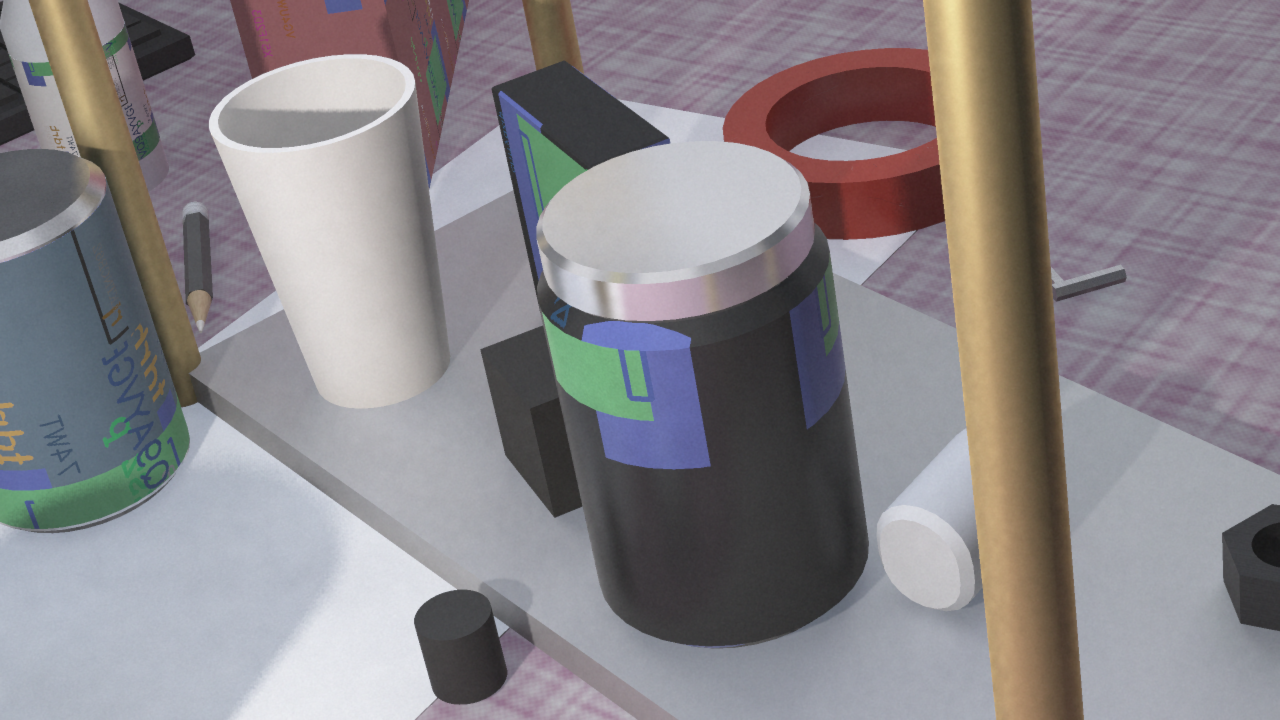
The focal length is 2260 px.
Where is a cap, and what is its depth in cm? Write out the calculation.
Location: (460, 646)
Endpoints: (446, 592), (476, 701)
Size in the image = sqrt((476 - 446)^2 + (701 - 592)^2) = 113 px
True size ≈ 3.2 cm
Depth = focal length * true size / size in the image = 2260 * 3.2 / 113 = 64.0 cm
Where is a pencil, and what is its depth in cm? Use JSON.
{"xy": [197, 261], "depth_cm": 88.0}
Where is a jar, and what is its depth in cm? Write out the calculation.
Location: (704, 391)
Endpoints: (661, 145), (745, 645)
Size in the image = sqrt((745 - 661)^2 + (645 - 145)^2) = 507 px
True size ≈ 13.9 cm
Depth = focal length * true size / size in the image = 2260 * 13.9 / 507 = 62.0 cm
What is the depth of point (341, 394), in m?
0.765
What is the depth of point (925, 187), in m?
0.823
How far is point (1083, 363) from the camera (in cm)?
74.3
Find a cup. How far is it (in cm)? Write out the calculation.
Location: (343, 220)
Endpoints: (295, 63), (429, 387)
Size in the image = sqrt((429 - 295)^2 + (387 - 63)^2) = 351 px
True size ≈ 11.8 cm
Depth = focal length * true size / size in the image = 2260 * 11.8 / 351 = 76.0 cm
